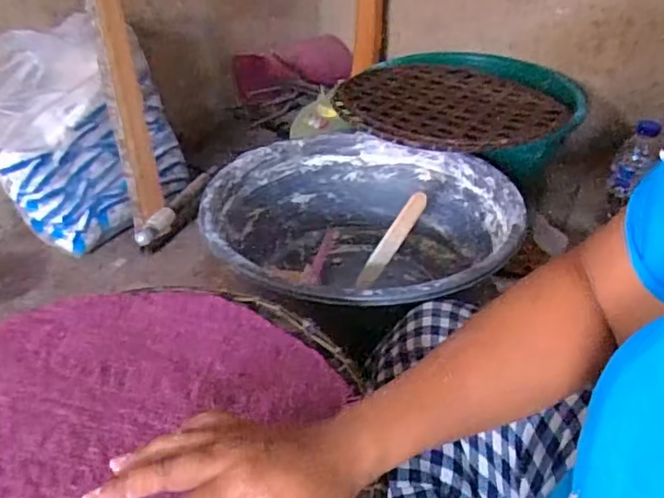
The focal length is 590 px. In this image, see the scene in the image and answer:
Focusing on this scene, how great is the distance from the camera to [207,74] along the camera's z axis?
46.50 inches

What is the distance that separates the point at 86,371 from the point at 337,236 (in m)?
0.571

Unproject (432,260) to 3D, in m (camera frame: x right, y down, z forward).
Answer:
(0.161, 0.019, 0.927)

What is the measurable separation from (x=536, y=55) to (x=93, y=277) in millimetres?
942

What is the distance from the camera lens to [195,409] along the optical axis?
1.469 ft

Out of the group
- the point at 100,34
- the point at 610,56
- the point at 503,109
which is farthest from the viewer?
the point at 610,56

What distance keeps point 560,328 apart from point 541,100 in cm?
75.1

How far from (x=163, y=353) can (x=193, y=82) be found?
0.811 m

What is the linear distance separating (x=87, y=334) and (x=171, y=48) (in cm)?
74.6

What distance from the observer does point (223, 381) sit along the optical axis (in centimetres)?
46.6

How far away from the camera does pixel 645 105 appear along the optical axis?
112.5cm

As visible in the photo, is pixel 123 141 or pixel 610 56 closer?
pixel 123 141

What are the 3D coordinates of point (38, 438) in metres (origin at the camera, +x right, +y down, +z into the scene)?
(-0.208, 0.135, 0.420)

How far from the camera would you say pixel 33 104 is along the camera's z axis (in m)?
0.853

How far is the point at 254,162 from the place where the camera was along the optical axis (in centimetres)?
88.1

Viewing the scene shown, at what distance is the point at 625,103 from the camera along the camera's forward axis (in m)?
1.134

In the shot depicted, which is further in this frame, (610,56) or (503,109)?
(610,56)

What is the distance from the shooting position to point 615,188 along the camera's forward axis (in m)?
0.890

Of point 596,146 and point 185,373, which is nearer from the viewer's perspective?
point 185,373

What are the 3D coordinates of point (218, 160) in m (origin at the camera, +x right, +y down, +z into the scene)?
(-0.255, -0.197, 1.339)

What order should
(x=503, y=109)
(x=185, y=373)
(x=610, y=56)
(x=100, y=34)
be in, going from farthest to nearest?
(x=610, y=56) → (x=503, y=109) → (x=100, y=34) → (x=185, y=373)

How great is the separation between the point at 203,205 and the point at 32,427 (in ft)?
1.238

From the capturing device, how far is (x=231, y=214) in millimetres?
860
